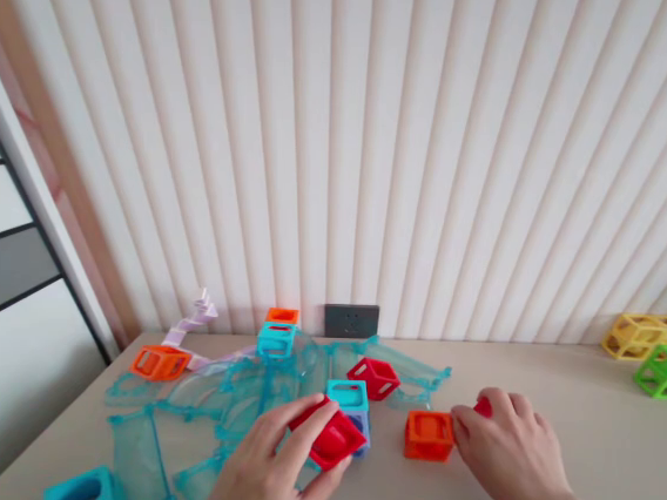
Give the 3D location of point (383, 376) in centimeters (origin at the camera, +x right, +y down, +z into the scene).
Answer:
(6.5, 21.3, 45.3)

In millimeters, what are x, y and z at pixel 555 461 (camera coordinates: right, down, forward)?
(207, 260, 318)

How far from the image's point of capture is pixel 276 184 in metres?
0.477

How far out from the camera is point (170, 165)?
47.2 centimetres

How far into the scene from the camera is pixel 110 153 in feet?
1.550

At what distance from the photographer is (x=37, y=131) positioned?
460 millimetres

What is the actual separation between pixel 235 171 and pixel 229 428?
40.3 cm

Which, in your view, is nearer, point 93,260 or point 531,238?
point 531,238

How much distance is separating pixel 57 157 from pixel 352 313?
1.593 ft

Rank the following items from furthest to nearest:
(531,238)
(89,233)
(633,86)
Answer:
(89,233) → (531,238) → (633,86)

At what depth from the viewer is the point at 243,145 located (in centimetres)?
44.9

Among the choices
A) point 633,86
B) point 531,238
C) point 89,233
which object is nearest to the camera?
point 633,86

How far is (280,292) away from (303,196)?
21.2cm

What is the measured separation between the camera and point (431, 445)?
37.9 cm

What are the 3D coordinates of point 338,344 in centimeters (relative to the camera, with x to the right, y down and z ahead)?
(0.9, 19.7, 57.3)

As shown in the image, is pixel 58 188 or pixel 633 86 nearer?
pixel 633 86

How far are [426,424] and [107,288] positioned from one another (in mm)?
541

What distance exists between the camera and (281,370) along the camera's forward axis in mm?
505

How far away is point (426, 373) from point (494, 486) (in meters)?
0.203

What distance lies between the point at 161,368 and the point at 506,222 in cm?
53.5

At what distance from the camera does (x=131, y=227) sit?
0.536 m

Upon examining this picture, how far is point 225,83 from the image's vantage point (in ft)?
1.344
